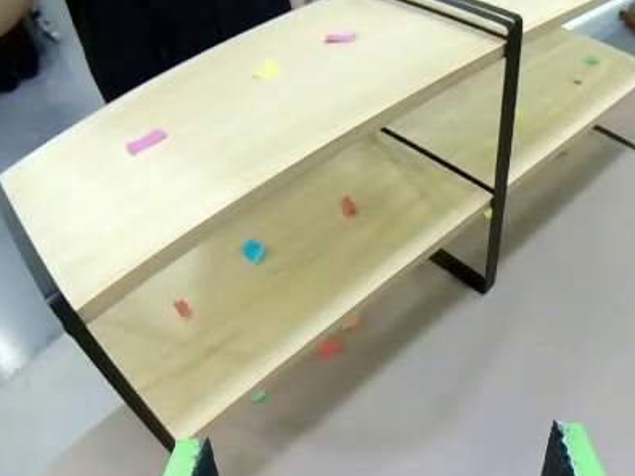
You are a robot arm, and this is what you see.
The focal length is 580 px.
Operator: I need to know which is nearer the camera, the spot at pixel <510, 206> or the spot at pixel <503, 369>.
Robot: The spot at pixel <503, 369>
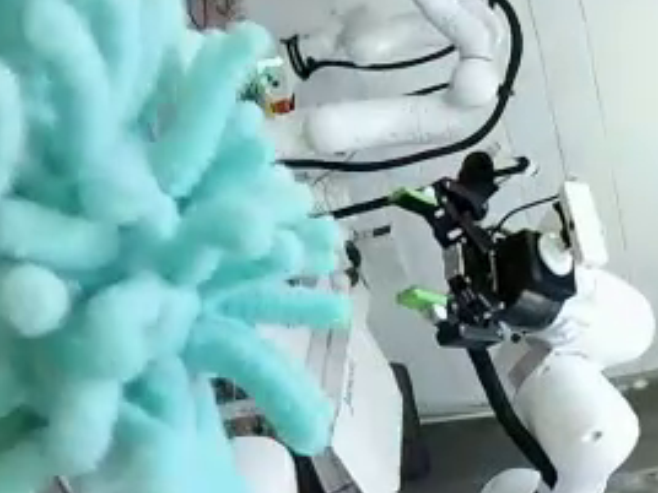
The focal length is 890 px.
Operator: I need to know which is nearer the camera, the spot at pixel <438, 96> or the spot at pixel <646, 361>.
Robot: The spot at pixel <438, 96>
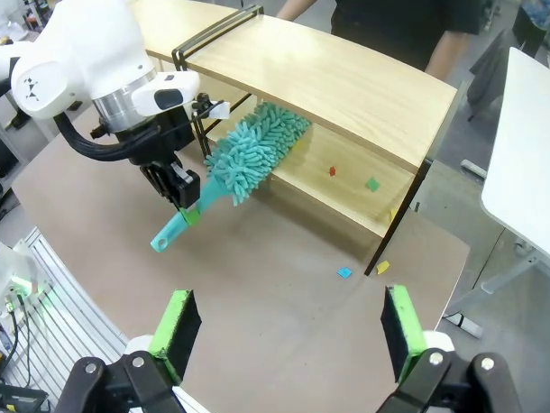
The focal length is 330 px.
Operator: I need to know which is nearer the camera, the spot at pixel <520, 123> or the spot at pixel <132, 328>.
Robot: The spot at pixel <132, 328>
